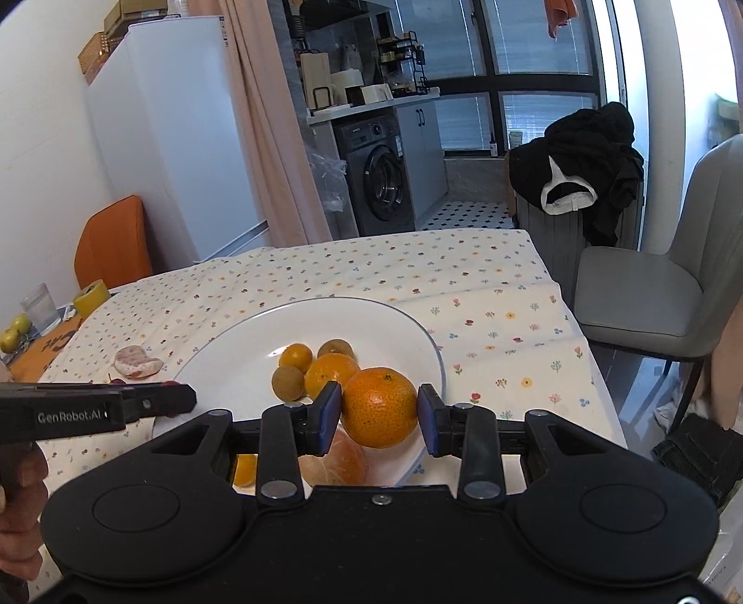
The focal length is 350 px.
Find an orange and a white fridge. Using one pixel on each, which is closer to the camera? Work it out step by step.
Orange: at (380, 401), depth ≈ 12.6 cm
White fridge: at (158, 99), depth ≈ 72.9 cm
Compare the depths: 12.6 < 72.9
Closer to the camera: orange
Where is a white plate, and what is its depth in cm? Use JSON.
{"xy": [231, 372], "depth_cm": 26.0}
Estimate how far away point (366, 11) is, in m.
1.625
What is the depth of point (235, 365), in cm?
26.4
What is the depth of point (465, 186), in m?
2.549
